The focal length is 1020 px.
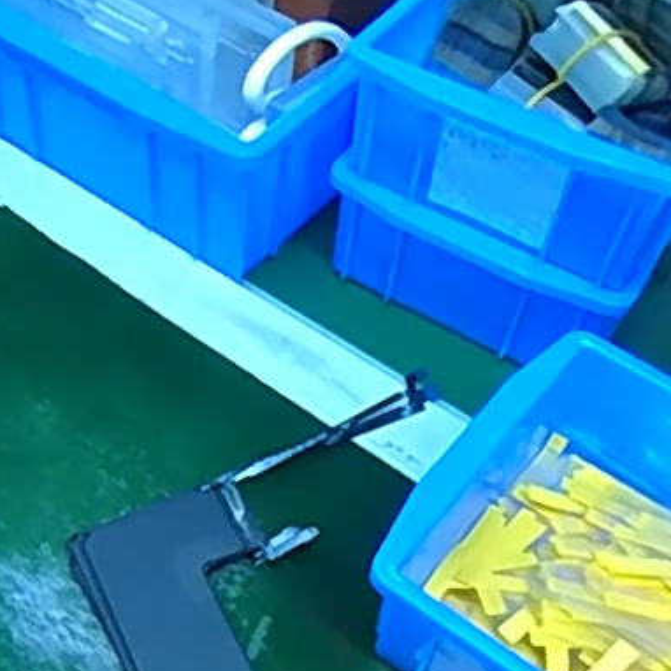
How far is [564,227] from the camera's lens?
1.321ft

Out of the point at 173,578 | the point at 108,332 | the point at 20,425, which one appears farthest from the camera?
the point at 108,332

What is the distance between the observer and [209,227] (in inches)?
18.33

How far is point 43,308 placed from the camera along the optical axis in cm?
45.4

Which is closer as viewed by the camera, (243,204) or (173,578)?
(173,578)

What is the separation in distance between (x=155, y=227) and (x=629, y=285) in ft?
0.70

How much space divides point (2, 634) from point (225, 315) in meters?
0.18

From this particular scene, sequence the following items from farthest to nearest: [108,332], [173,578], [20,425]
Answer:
[108,332], [20,425], [173,578]

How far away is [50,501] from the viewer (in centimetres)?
38.7

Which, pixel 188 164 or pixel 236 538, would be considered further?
pixel 188 164

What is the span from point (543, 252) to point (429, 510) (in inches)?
5.06

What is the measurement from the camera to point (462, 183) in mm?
419

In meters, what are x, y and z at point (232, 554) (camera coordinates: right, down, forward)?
(-0.038, 0.081, 0.373)

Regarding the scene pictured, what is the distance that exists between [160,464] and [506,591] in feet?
0.46

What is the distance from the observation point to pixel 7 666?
34.1cm

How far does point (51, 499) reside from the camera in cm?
38.8

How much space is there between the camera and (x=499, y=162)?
404mm

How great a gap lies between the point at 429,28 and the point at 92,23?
0.16m

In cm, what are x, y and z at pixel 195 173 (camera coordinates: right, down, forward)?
(-6.1, -7.0, 44.4)

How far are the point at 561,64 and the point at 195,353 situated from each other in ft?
0.60

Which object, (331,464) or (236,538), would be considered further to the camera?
(331,464)

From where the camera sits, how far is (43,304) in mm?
455

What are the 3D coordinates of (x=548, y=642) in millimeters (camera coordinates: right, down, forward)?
(70, 102, 350)
